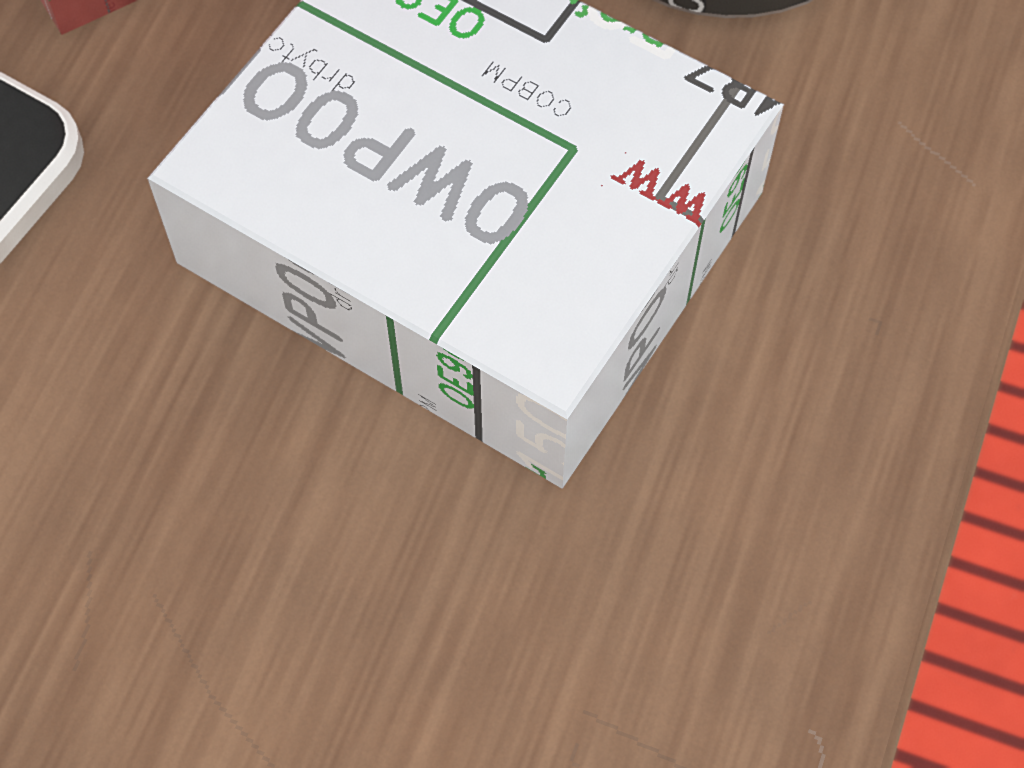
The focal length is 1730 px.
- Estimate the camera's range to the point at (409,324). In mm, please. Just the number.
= 290
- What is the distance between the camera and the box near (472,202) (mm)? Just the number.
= 300
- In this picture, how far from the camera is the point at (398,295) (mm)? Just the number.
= 292
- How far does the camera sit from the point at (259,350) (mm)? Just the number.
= 323
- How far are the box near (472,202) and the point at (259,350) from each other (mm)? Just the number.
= 53
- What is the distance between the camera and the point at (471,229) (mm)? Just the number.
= 298
